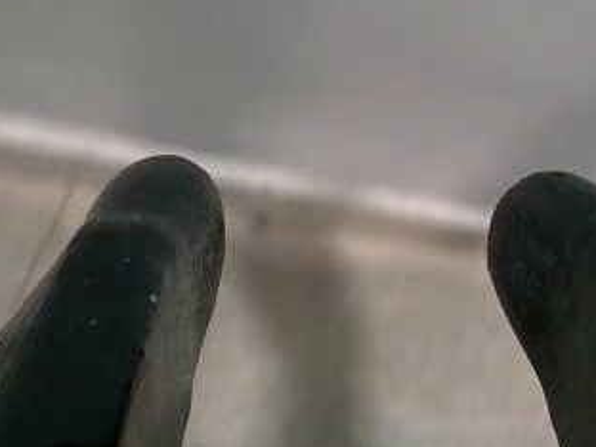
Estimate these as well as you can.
Given 25 centimeters, is point (386,79) nearer the camera than that? Reply YES or NO. NO
what is distance between point (73,255) and point (157,169)
Report lengths in cm. Number only. 2.6
Q: distance between point (547,235) and point (10,195), in cm? Number only. 63.7
Using depth, how far is point (509,266) from point (549,388), in cm? Number only. 1.5
